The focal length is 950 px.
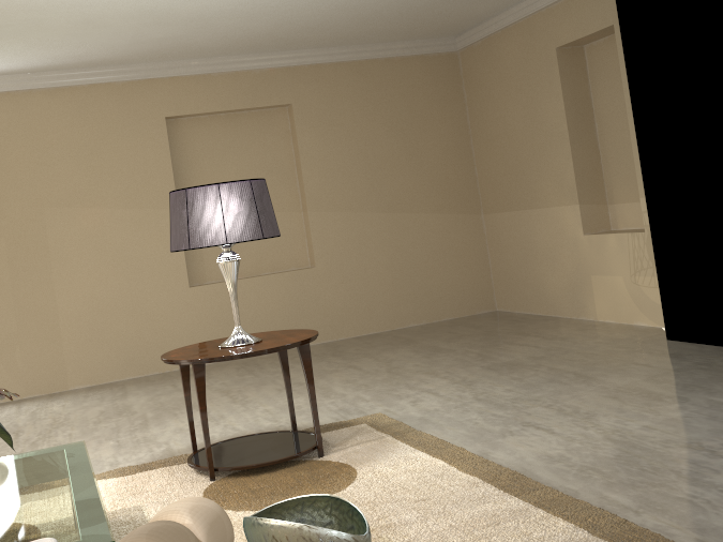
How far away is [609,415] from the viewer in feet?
13.3

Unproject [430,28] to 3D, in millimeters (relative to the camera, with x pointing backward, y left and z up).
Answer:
(-7454, -547, 1928)

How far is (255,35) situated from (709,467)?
15.2 feet

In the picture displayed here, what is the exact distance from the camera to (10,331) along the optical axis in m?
6.88

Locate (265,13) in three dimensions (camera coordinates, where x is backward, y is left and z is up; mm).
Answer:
(-6065, 627, 1678)

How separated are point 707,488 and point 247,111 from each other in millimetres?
5378

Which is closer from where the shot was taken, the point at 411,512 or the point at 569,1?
the point at 411,512

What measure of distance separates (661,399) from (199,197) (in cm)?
217

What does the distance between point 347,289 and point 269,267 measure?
26.0 inches

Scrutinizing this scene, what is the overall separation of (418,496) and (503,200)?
4.78m

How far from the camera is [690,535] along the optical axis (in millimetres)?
2644

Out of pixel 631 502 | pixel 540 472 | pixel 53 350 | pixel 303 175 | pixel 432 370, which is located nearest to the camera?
pixel 631 502

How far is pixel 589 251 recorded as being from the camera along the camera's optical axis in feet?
22.0

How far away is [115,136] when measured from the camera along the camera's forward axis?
23.3 ft

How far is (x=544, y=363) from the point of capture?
17.8 feet

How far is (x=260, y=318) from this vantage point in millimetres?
7504

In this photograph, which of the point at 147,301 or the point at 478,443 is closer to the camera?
the point at 478,443

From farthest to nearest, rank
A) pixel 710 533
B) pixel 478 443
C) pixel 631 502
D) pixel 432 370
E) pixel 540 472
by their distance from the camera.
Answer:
pixel 432 370, pixel 478 443, pixel 540 472, pixel 631 502, pixel 710 533

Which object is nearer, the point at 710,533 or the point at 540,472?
the point at 710,533

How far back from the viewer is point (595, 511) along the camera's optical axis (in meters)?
2.88

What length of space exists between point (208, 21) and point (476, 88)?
267 cm

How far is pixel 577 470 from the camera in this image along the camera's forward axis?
335 cm

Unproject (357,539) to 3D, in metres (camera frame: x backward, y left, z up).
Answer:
(-2.08, 0.01, -0.57)
